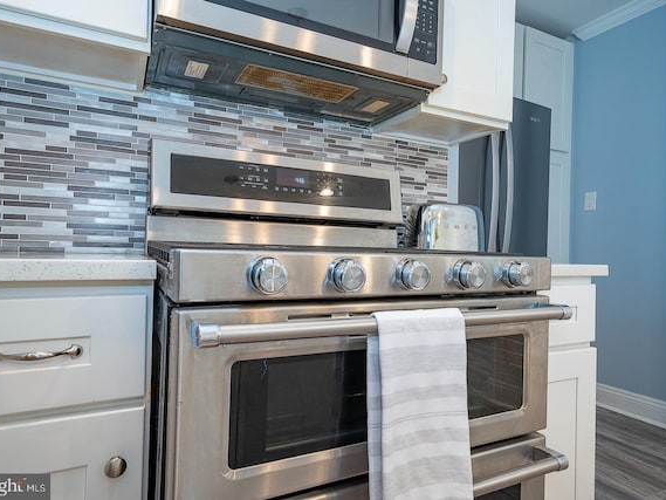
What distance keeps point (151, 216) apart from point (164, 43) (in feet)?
1.37

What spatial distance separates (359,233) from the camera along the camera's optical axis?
141cm

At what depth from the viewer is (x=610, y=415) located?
2597mm

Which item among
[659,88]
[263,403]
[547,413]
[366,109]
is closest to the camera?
[263,403]

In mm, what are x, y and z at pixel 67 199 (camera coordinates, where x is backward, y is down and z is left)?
(-1198, -134, 706)

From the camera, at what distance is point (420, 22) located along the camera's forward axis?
1.27 meters

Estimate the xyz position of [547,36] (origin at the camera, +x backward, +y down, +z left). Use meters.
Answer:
(-2.86, -1.39, -1.40)

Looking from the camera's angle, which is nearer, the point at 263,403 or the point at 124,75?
the point at 263,403

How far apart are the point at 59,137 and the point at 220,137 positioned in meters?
0.42

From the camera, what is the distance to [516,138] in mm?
2250

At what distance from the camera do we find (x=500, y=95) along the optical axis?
1.48 meters

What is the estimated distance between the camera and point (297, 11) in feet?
3.66

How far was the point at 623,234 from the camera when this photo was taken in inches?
105

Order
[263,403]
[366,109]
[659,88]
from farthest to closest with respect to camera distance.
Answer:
[659,88] → [366,109] → [263,403]

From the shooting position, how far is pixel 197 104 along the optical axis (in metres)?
1.35

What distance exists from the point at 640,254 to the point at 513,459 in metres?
2.16

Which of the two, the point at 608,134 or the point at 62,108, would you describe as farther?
the point at 608,134

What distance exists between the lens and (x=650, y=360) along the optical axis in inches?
98.8

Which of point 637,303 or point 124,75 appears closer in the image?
point 124,75

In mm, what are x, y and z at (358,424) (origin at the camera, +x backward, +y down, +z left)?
(-834, 329, -49)

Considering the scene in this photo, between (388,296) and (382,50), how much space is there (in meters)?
0.74

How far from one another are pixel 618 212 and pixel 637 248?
256mm

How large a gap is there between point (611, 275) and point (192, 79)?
2685 mm
